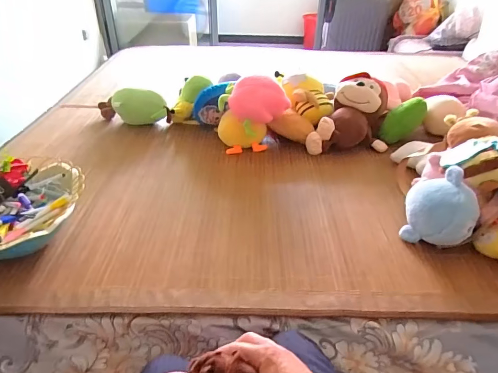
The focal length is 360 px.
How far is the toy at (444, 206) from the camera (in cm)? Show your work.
Edge pixels: (449, 166), (449, 246)
Physical size ≈ 17.0 cm
Apparent size = 246 - 166 = 80 px
Depth = focal length × physical size / apparent size = 360 × 17.0 / 80 = 76.5 cm
